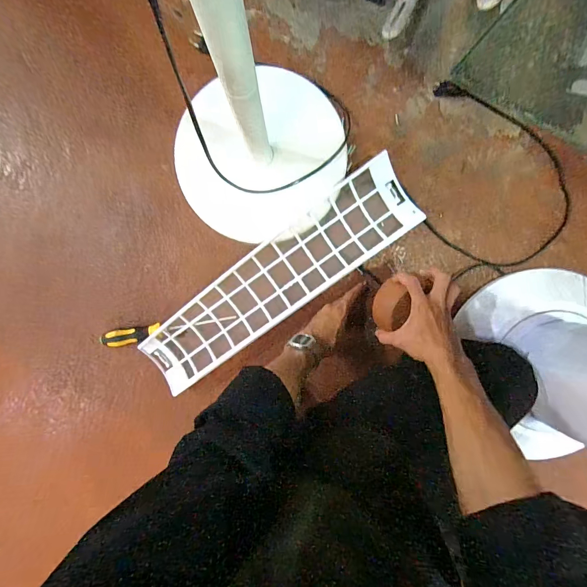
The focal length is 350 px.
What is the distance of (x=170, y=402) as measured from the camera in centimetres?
68.5

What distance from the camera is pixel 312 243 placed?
2.050 feet

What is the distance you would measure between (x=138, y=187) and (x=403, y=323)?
50.3 centimetres

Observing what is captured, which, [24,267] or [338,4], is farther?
[24,267]

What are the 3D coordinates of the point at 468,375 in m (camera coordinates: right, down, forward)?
(0.217, 0.102, 0.442)

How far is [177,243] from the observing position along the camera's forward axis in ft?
2.098

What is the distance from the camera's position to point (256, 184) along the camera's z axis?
1.969 feet

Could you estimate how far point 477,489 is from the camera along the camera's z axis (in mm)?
342

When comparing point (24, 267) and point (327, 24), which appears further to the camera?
point (24, 267)

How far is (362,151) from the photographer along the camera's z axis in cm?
61.4

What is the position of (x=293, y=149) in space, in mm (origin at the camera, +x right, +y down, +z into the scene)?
(0, -244, 600)

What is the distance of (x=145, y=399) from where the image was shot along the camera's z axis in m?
0.682

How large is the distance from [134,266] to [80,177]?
0.587 ft

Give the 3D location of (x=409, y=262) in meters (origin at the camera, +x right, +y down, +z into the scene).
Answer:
(0.209, -0.056, 0.639)

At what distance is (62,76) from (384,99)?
1.796 ft

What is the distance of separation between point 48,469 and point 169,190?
62.9 centimetres

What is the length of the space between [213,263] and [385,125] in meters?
0.385

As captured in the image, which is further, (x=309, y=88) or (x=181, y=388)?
(x=181, y=388)

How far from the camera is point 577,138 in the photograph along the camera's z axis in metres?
0.611

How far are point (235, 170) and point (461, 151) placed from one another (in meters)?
0.394

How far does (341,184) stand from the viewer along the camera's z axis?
0.594 m
